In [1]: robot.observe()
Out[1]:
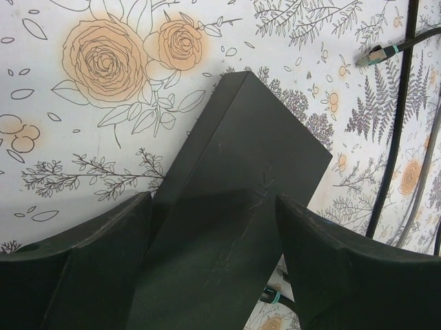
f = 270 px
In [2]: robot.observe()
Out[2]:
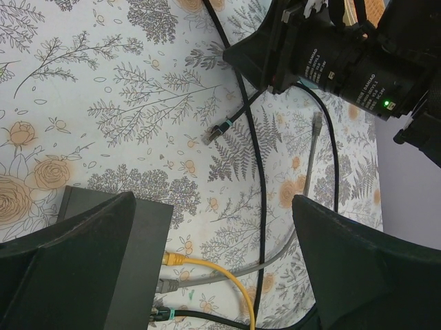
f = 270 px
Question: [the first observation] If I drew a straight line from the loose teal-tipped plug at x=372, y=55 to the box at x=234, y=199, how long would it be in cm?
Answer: 17.8 cm

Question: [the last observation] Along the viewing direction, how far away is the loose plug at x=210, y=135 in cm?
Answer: 33.8 cm

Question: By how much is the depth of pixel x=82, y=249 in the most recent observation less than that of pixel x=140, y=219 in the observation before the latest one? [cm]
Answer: 3.6 cm

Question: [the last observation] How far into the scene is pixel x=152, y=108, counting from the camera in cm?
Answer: 29.0 cm

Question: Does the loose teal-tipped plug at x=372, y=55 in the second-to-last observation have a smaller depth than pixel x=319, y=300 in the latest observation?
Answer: No

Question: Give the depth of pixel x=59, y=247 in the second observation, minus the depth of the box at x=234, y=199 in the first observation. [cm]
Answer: -7.4 cm

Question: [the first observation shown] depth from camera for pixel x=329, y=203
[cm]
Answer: 25.4 cm

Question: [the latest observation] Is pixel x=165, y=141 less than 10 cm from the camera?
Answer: No

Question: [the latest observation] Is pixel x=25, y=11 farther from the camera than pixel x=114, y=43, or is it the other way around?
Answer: Pixel x=114, y=43

